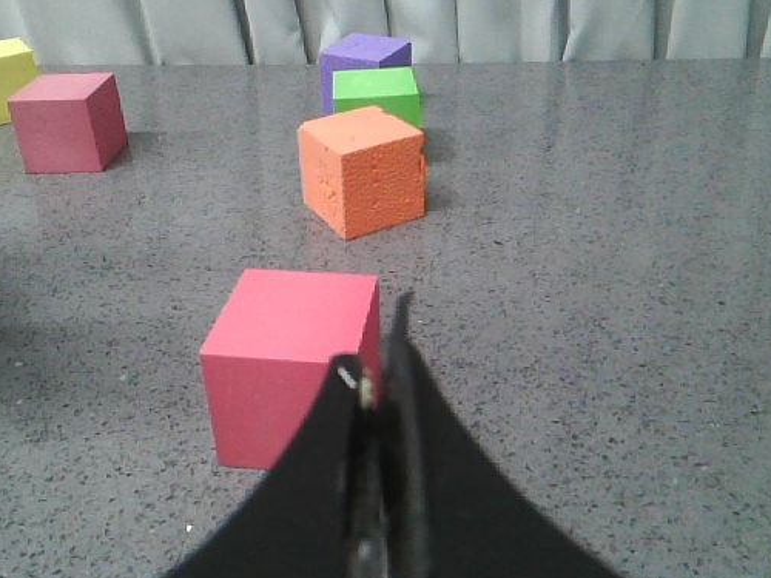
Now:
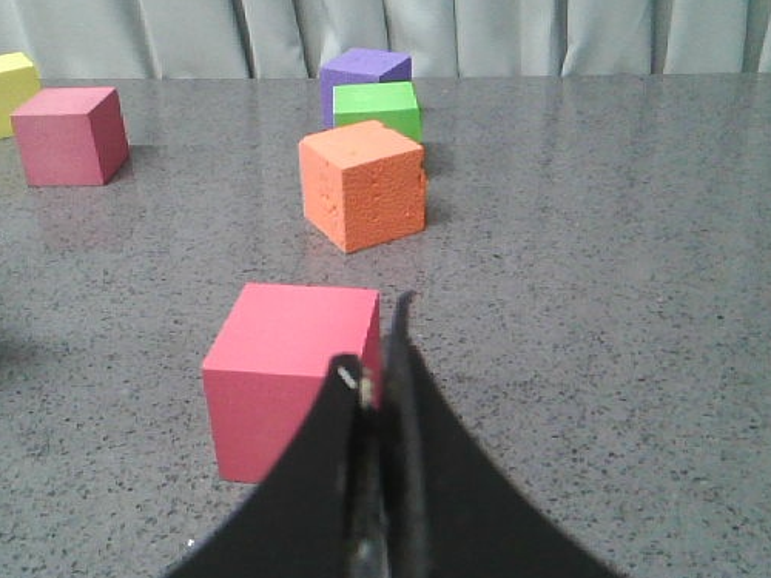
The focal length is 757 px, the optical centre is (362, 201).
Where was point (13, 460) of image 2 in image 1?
[11, 445]
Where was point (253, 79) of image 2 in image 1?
[252, 65]
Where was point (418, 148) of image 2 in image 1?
[418, 134]
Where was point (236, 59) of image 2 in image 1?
[235, 45]
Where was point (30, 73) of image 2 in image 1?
[27, 59]
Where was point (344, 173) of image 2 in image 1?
[344, 159]
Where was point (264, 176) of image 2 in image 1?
[263, 162]
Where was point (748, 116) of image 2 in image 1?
[751, 101]
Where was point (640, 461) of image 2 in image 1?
[641, 447]
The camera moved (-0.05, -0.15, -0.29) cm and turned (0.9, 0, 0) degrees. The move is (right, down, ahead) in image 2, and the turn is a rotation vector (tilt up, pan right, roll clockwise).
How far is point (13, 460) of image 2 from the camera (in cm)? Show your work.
In image 1: (11, 445)
Lens distortion: small
Corrected for the turn = (11, 445) rotated by (-0.9, 0, 0) degrees = (9, 458)
Disparity in x = 9 - 13 = -4 px, too small to triangulate
Estimated depth ~ 34.0 cm
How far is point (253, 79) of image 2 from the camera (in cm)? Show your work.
In image 1: (252, 65)
Lens distortion: small
Corrected for the turn = (252, 65) rotated by (-0.9, 0, 0) degrees = (252, 77)
Disparity in y = 77 - 79 = -2 px, too small to triangulate
Estimated depth ~ 81.6 cm
